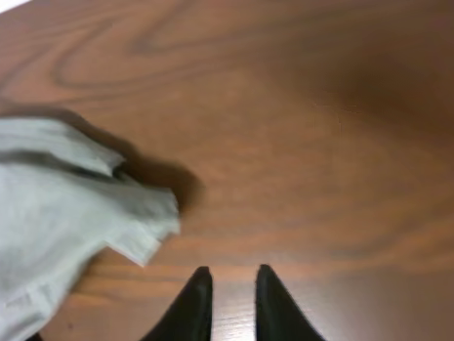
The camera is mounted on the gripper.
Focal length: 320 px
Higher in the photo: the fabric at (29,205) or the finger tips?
The fabric at (29,205).
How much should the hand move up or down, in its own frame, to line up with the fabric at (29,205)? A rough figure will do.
9 cm down.
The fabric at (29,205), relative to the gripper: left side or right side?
Left!
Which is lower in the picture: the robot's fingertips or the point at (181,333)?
The point at (181,333).
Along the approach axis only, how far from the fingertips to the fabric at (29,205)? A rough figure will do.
About 21 cm.
